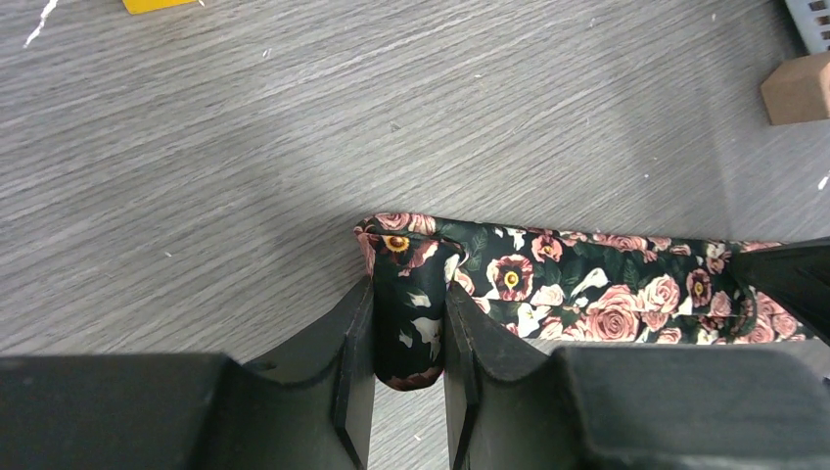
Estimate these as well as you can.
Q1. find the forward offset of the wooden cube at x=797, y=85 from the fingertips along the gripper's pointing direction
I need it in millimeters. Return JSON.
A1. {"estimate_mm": 144}

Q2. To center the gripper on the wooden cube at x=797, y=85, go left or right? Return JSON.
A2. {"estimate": "right"}

